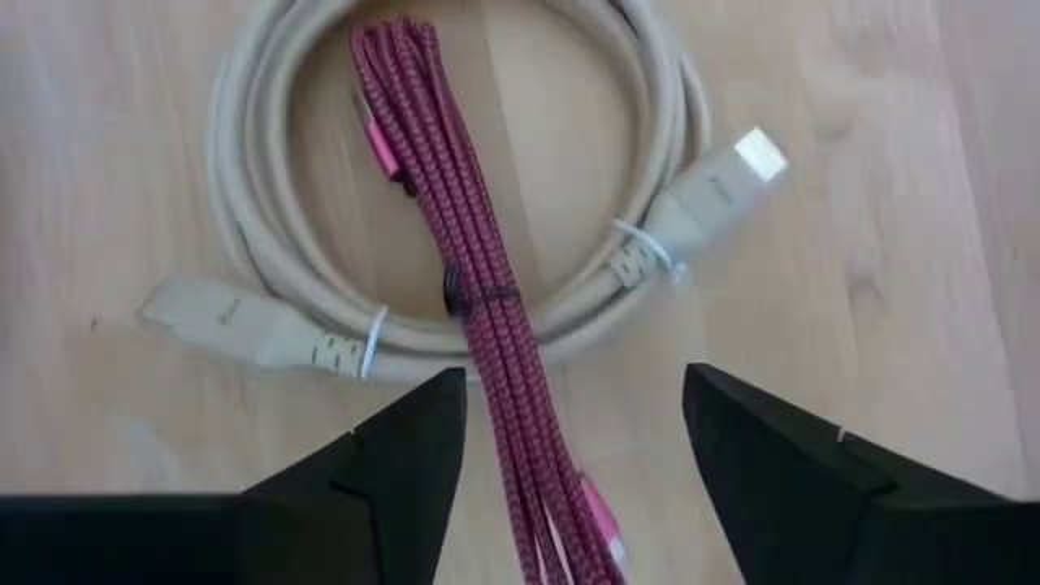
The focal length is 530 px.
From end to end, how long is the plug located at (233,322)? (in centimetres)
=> ~5.6 cm
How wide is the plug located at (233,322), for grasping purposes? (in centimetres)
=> ~1.7 cm
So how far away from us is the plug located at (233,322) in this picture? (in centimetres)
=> ~13.4 cm
